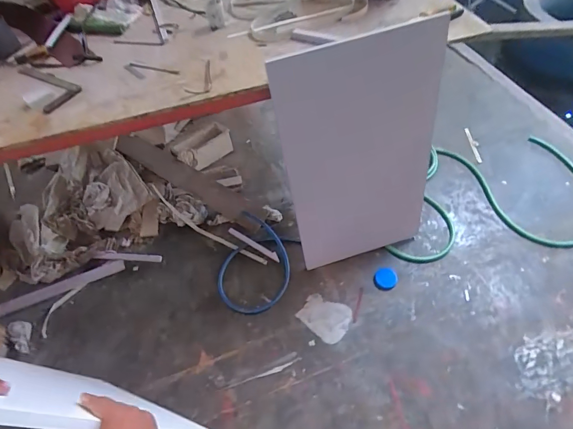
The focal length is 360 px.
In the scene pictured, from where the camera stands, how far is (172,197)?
1931 millimetres

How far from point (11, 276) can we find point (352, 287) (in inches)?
64.35

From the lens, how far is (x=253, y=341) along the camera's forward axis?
1.459 m

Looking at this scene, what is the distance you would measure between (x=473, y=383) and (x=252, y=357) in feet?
2.712

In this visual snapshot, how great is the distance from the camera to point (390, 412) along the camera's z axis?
1.262m

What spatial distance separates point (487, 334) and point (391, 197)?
736mm

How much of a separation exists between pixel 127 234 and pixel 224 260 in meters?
0.536

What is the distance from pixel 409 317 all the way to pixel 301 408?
1.840 ft

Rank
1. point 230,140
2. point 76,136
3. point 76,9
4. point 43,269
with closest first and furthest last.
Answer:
point 76,136 → point 76,9 → point 43,269 → point 230,140

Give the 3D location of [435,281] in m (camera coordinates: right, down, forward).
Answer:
(0.665, 0.296, 1.580)

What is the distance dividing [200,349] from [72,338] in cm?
60.7

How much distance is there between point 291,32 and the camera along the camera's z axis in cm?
113.1

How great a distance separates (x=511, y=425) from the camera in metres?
1.221

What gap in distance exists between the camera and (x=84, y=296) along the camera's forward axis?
166.9 centimetres

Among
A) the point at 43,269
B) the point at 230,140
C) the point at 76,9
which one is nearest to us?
the point at 76,9

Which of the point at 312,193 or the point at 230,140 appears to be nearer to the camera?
the point at 312,193

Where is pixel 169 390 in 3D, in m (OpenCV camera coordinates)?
(-0.457, 0.692, 1.393)

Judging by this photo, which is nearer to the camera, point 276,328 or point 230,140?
point 276,328

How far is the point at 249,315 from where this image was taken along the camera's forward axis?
60.04 inches

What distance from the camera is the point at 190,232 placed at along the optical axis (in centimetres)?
179.8

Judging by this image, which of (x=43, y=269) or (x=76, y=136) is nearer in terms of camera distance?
(x=76, y=136)

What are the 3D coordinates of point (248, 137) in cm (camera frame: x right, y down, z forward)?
(-23.8, -47.8, 221.8)

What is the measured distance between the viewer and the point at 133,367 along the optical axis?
4.863 ft
